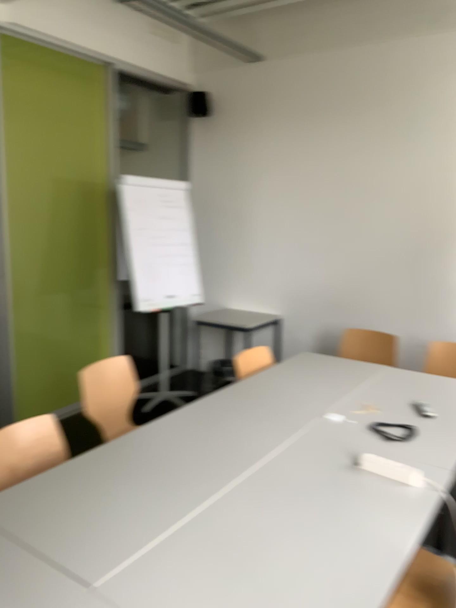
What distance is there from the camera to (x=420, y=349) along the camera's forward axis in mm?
4180

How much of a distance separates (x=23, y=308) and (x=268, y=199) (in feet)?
7.90

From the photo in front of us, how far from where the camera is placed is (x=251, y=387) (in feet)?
9.00

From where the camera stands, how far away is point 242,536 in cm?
146

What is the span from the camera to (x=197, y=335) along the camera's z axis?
458 cm

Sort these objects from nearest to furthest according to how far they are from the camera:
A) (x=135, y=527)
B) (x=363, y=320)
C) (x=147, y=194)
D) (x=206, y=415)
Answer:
(x=135, y=527), (x=206, y=415), (x=147, y=194), (x=363, y=320)

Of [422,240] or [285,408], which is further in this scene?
[422,240]

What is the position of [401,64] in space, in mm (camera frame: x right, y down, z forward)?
(1374, -1837, 4031)

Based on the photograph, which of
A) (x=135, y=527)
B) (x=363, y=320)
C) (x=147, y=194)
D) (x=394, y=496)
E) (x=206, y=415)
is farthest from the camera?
(x=363, y=320)

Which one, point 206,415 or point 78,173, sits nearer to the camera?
point 206,415

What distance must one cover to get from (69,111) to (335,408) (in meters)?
2.98

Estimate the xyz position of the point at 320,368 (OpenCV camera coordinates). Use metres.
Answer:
(0.58, 0.44, 3.19)

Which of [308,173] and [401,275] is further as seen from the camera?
[308,173]

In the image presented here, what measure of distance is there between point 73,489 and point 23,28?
10.4ft

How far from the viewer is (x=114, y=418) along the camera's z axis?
9.22ft

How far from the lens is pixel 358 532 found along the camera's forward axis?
1.50 meters

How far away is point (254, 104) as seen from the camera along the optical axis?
190 inches

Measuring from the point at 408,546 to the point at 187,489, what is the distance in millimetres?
696

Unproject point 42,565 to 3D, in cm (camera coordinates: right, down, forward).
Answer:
(-48, 70, 133)

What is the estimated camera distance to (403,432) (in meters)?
2.21

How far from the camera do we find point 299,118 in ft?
15.0

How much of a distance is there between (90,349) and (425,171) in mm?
3095

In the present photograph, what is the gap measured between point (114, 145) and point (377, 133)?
2209mm
